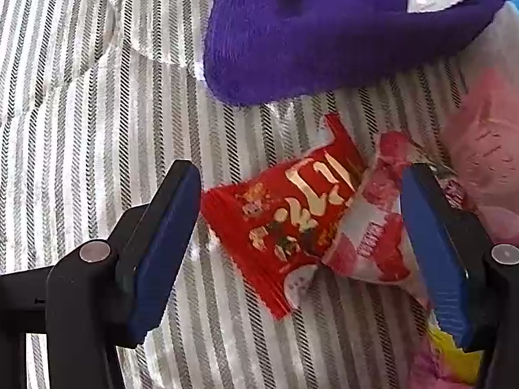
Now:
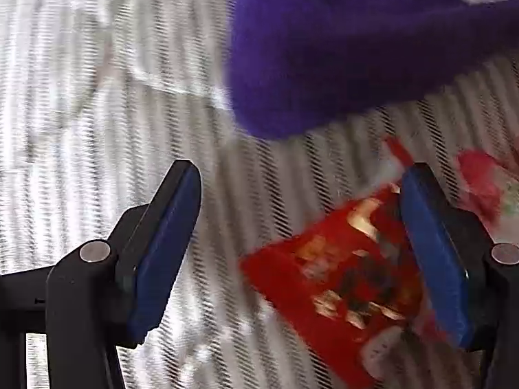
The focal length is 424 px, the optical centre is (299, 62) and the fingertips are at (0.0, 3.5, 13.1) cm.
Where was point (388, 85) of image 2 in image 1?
[338, 74]
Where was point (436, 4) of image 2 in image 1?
[383, 11]
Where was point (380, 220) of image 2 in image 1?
[309, 174]
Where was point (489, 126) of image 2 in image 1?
[418, 116]
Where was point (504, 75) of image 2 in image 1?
[438, 75]
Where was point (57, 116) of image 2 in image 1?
[64, 72]
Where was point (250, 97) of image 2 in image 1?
[223, 72]
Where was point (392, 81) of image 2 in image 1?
[342, 71]
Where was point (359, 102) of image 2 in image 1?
[308, 83]
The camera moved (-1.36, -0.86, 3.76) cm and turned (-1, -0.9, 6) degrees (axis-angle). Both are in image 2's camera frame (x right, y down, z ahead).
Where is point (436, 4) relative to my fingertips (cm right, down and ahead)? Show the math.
In image 1: (383, 11)
Lens distortion: small
With the camera's turn undone = (383, 11) rotated by (1, 0.9, -6) degrees = (384, -6)
Parallax in x = 384 − 436 = -52 px
Pixels from centre = 384 − 299 = 85 px
Depth = (focal length × move right − pixels from centre × move ahead) / parallax = (424 × (-1.36) − 85 × 3.76) / (-52) = (-576.64 − 319.6) / (-52) = -896.24 / (-52) = 17.2 cm
Right of the camera ≈ 5.8 cm
Down from the camera ≈ -2.5 cm
Offset = (right, down, depth) − fingertips = (5.8, -2.5, 17.2) − (0.0, 3.5, 13.1) = (5.8, -6.0, 4.1) cm
Is that point where the fingertips would close? no
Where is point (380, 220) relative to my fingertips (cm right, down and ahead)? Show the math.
In image 1: (309, 174)
Lens distortion: too large to triangulate
Depth by eye ≈ 11.8 cm
Right of the camera ≈ 2.4 cm
Down from the camera ≈ 4.7 cm
Offset = (right, down, depth) − fingertips = (2.4, 4.7, 11.8) − (0.0, 3.5, 13.1) = (2.4, 1.2, -1.3) cm
Is that point where the fingertips would close? maybe
